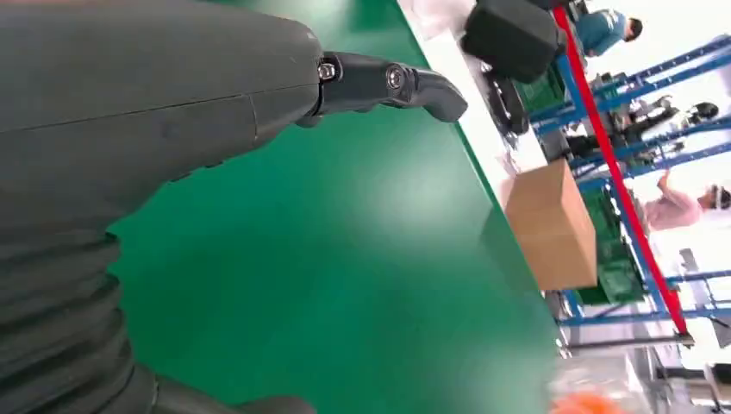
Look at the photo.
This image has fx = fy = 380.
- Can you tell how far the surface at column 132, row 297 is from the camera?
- 24.0 centimeters
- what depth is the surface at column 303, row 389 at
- 32.2 centimeters
